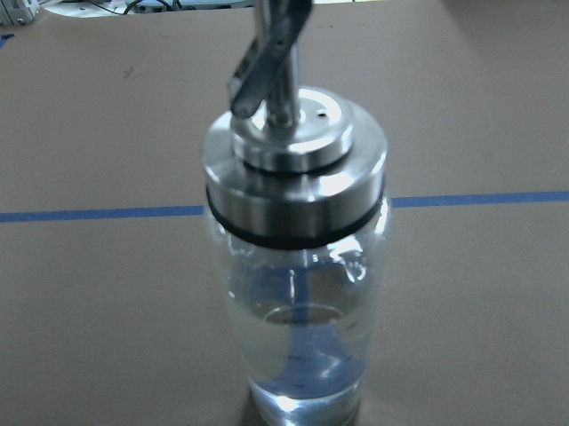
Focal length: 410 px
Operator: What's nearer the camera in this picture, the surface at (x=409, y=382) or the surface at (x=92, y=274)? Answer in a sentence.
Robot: Of the two, the surface at (x=409, y=382) and the surface at (x=92, y=274), the one nearest the camera is the surface at (x=409, y=382).
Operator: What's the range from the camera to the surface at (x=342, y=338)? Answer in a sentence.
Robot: Relative to the camera, the surface at (x=342, y=338) sits at a depth of 14.3 cm.
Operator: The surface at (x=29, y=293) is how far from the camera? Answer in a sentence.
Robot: The camera is separated from the surface at (x=29, y=293) by 28.1 cm.
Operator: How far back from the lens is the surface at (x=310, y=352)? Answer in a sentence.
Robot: Measured from the camera, the surface at (x=310, y=352) is 14.4 cm away.
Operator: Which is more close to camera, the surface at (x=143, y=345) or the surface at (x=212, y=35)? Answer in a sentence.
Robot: Comparing the surface at (x=143, y=345) and the surface at (x=212, y=35), the smaller distance from the camera belongs to the surface at (x=143, y=345).
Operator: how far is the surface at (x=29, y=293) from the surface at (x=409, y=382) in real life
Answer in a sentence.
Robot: In the real scene, the surface at (x=409, y=382) and the surface at (x=29, y=293) are separated by 25.2 cm, point to point.
